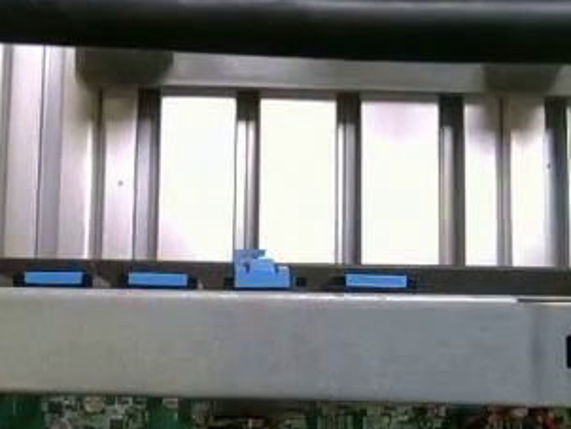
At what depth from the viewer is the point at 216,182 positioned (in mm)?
292

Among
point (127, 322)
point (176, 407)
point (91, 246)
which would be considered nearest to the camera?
point (127, 322)

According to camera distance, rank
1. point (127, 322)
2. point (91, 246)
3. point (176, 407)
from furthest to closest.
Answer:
point (91, 246) → point (176, 407) → point (127, 322)

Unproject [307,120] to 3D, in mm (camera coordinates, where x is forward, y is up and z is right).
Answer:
(299, 37, 8)

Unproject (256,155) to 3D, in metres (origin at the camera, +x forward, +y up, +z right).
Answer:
(0.295, 0.023, -0.012)

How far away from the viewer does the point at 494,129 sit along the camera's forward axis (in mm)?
305

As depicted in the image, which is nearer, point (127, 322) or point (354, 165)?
point (127, 322)

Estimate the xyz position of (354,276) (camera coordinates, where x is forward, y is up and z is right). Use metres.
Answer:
(0.140, -0.012, 0.012)

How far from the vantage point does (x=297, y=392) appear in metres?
0.115

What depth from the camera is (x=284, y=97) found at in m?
0.300

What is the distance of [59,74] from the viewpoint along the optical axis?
293 millimetres

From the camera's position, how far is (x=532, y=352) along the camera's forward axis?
119 mm

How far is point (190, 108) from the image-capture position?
0.296m

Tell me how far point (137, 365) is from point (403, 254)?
193 mm

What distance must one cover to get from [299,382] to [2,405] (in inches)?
7.14

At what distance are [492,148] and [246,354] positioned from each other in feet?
0.698

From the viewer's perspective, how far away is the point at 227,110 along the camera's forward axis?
29.7 centimetres

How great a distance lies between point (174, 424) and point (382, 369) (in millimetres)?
162

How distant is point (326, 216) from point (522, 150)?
0.263 ft

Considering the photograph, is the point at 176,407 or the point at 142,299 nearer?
the point at 142,299

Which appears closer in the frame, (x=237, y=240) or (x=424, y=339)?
(x=424, y=339)

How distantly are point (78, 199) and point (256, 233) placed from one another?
7.1 centimetres

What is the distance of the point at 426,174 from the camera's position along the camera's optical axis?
30.0 cm
